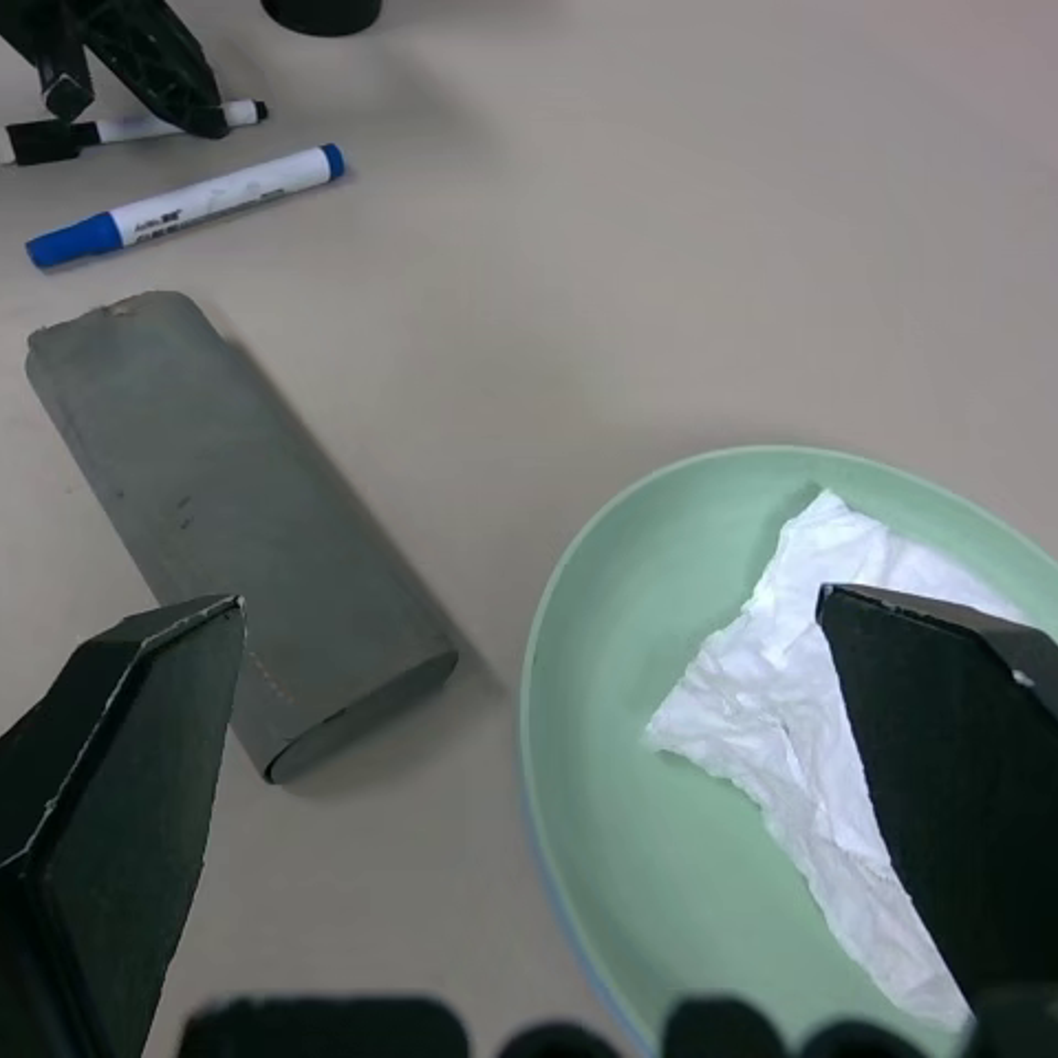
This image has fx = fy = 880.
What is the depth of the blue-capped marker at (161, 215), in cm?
33.4
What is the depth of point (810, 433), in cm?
30.8
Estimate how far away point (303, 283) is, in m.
0.318
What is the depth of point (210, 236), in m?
0.326
